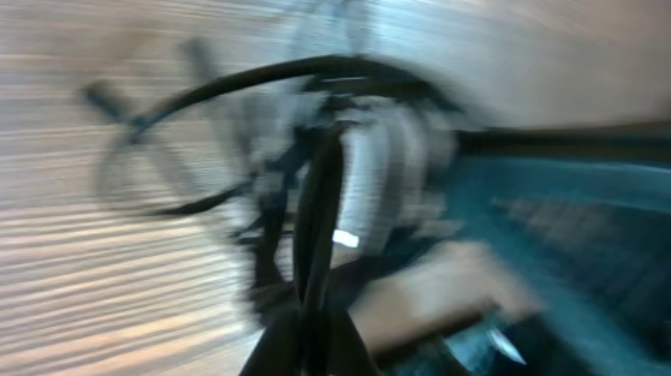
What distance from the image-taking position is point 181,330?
1.043 ft

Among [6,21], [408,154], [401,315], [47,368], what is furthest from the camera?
[401,315]

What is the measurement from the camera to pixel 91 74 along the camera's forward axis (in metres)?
0.205

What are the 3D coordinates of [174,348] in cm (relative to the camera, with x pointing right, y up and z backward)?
(-11.3, -11.3, -32.2)

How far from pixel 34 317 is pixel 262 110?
6.76 inches

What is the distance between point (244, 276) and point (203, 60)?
0.160m

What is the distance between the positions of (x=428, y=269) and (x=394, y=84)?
0.225m

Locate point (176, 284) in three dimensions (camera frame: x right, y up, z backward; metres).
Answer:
(-0.103, -0.063, -0.295)

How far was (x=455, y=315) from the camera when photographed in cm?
56.7

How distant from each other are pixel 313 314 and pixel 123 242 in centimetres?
20.6

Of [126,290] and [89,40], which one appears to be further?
[126,290]

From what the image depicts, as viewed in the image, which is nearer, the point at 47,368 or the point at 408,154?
the point at 47,368

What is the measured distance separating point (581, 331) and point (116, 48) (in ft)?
0.690

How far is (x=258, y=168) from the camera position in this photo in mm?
288

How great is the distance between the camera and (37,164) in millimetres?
211

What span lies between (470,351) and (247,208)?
392 mm

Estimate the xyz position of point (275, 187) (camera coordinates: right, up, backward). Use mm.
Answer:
(-40, 1, -302)

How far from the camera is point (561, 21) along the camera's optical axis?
0.400 metres

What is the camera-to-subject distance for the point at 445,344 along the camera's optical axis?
0.537 metres

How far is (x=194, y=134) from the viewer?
0.251m

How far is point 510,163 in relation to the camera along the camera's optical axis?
0.097 m

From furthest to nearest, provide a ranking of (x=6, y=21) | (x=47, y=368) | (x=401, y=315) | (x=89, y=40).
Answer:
(x=401, y=315)
(x=47, y=368)
(x=89, y=40)
(x=6, y=21)
